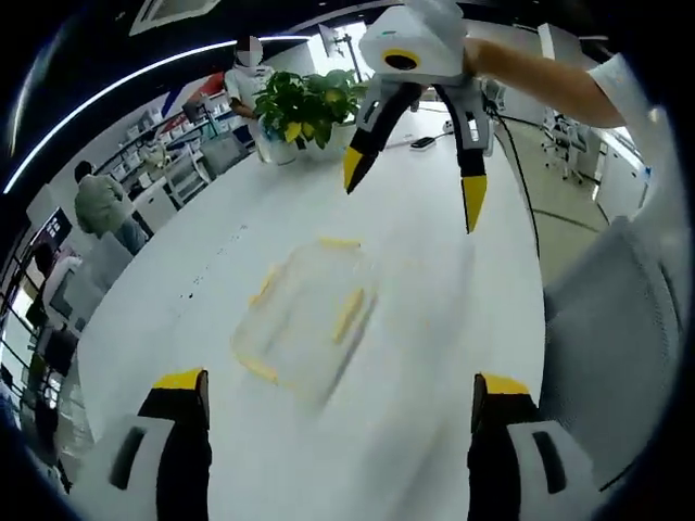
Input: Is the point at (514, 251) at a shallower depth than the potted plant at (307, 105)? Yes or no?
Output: Yes
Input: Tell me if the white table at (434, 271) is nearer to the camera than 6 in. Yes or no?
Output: No
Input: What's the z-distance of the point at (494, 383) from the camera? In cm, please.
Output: Maybe 7.4 cm.
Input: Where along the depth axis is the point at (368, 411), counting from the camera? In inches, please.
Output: Depth: 8.2 in.
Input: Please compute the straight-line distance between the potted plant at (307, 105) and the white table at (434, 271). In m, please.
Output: About 0.558 m apart.
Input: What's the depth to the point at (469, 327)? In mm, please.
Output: Somewhere near 245 mm.
